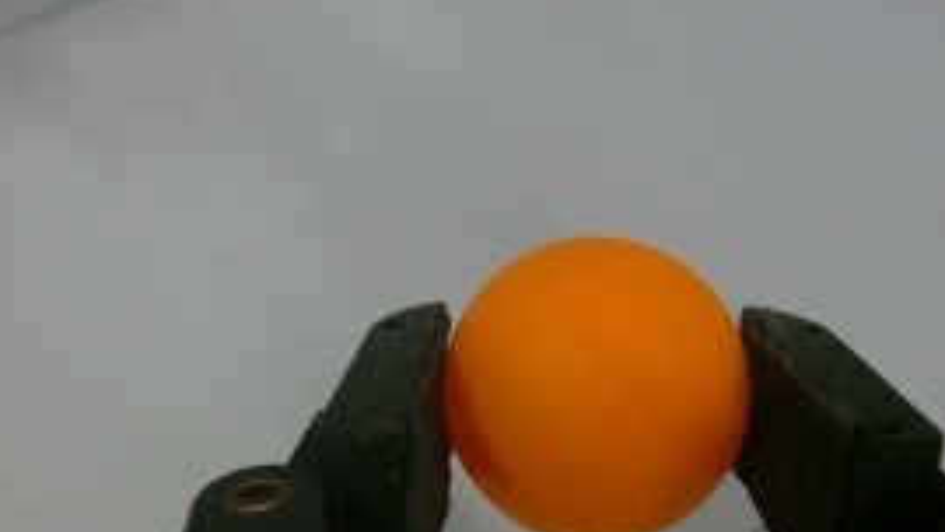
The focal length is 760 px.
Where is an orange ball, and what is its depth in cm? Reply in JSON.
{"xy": [596, 365], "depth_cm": 8.5}
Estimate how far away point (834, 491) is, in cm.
7.4
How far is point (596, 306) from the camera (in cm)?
8.8
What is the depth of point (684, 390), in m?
0.09
